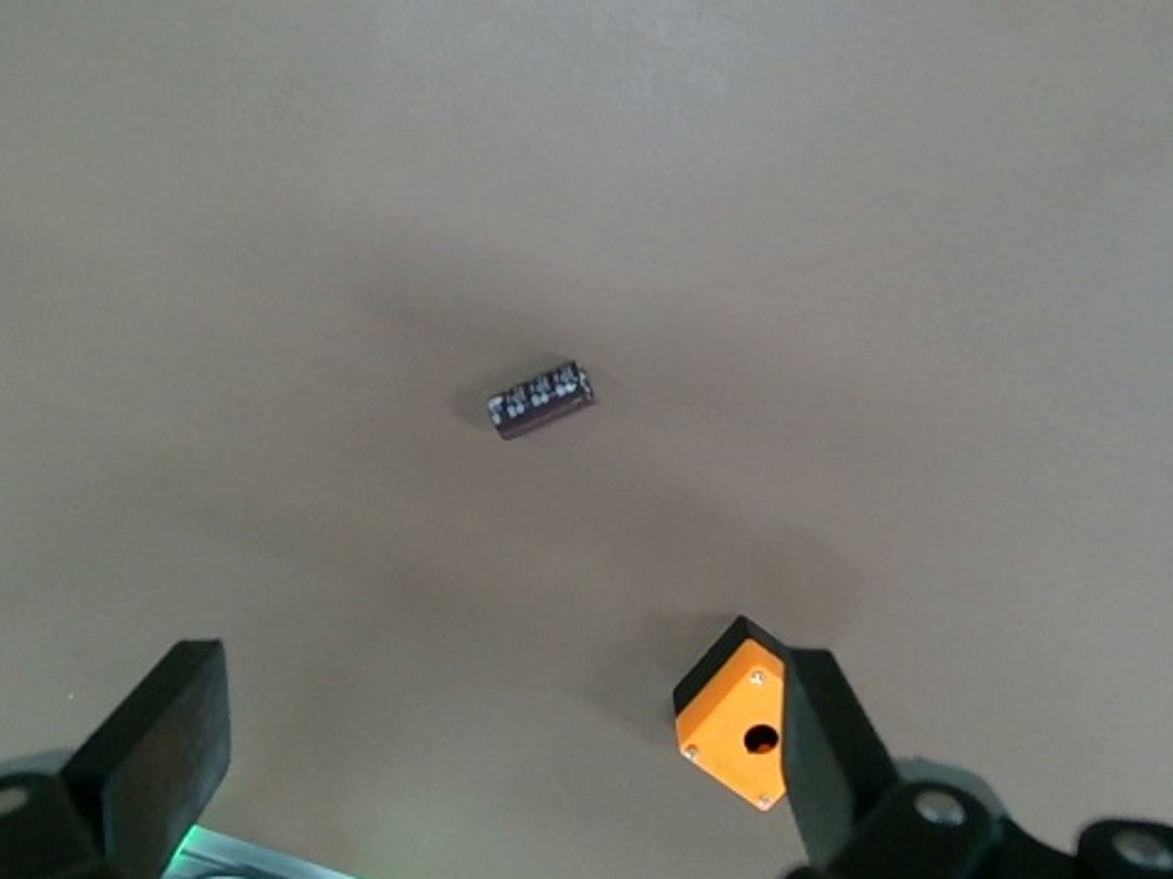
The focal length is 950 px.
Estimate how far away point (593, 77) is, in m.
0.568
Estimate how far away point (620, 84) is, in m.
0.569
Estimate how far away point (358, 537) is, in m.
0.631
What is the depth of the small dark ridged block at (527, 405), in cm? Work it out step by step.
Real span ≈ 6.8 cm
Opposite edges: (490, 420), (592, 379)
Apparent span = √((592 − 490)² + (420 − 379)²) = 110 px
Distance = focal length × real span ÷ apparent span = 950 × 6.8 ÷ 110 = 58.7 cm
